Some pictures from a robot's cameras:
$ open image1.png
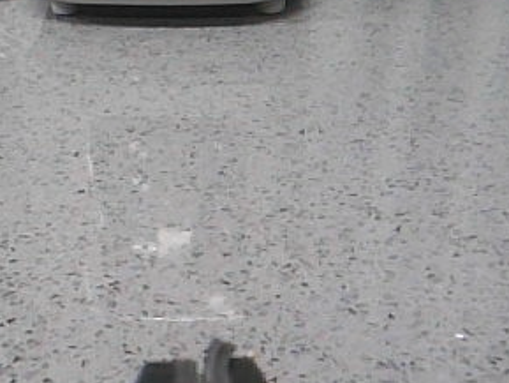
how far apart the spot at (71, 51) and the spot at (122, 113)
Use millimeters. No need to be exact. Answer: 77
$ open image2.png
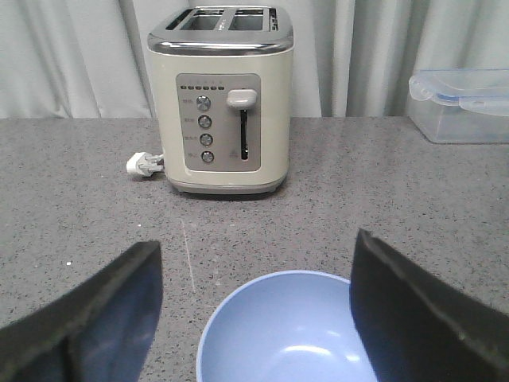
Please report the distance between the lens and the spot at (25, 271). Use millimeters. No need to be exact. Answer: 369
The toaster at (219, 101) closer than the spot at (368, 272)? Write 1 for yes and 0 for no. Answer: 0
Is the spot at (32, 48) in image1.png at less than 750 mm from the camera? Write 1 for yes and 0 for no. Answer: 1
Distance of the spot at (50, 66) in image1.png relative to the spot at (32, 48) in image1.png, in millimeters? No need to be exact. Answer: 24
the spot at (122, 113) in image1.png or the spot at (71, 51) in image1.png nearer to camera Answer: spot at (122, 113) in image1.png
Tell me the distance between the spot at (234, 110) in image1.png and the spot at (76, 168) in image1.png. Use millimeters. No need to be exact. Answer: 74
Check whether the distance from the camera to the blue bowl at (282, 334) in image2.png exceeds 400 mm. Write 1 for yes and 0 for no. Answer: 0
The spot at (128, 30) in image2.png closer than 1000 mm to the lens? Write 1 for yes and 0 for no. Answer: 1
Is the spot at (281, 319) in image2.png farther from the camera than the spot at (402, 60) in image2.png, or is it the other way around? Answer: spot at (402, 60) in image2.png
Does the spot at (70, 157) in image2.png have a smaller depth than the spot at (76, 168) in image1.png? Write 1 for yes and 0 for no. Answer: 0
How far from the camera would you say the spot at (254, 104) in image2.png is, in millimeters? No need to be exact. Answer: 371
